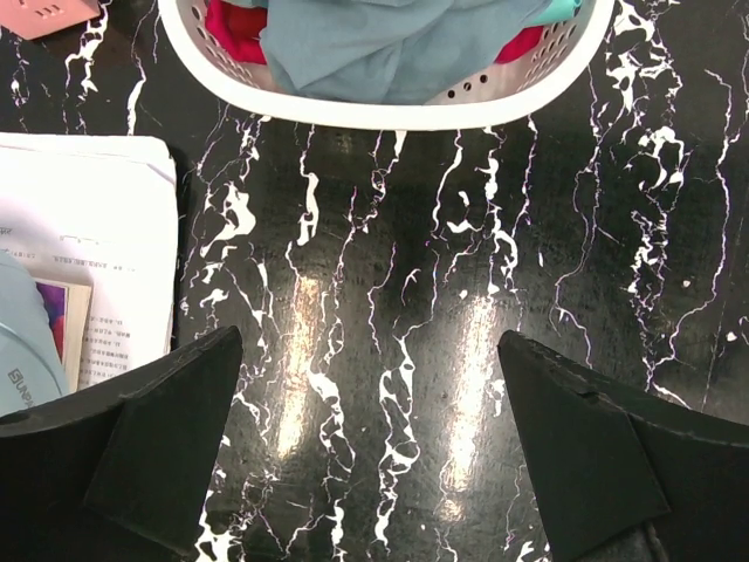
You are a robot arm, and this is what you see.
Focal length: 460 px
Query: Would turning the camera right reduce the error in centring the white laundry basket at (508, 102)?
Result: Yes
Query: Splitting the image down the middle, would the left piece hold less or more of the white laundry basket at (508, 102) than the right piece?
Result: Less
